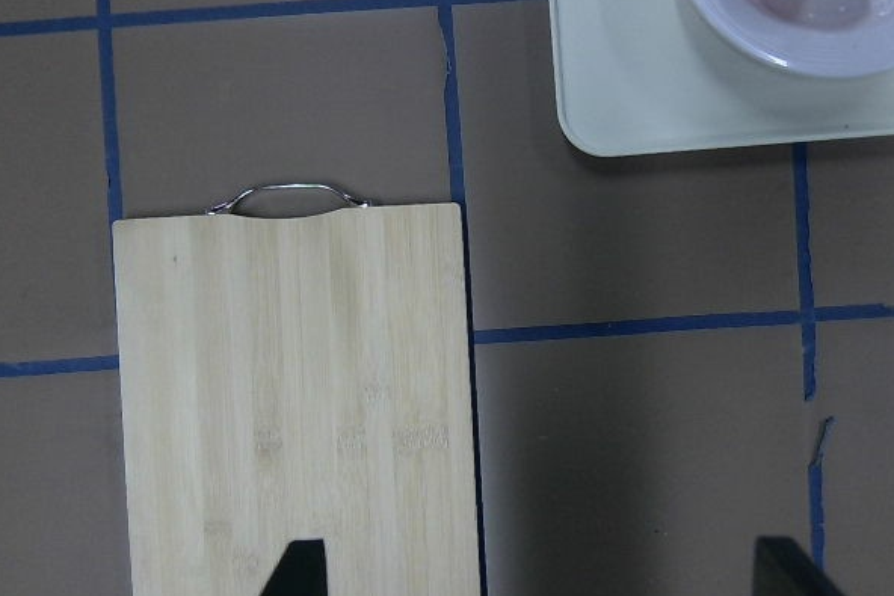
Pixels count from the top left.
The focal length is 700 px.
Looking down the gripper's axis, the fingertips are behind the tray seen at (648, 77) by 353 millimetres.
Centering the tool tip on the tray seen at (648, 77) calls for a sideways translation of 103 millimetres right.
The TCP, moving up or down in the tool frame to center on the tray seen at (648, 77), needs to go 179 millimetres up.
